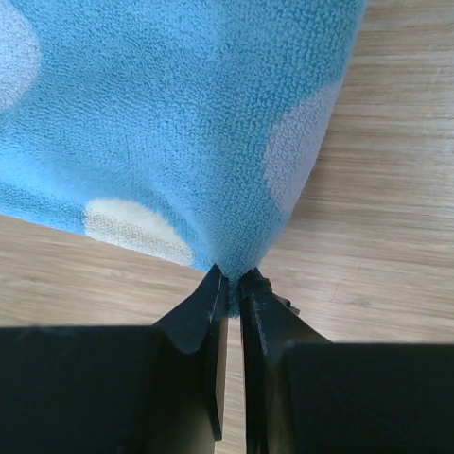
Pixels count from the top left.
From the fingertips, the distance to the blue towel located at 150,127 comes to 6.3 cm.
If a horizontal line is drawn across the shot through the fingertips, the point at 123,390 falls below it.
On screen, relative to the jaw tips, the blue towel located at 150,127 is higher.
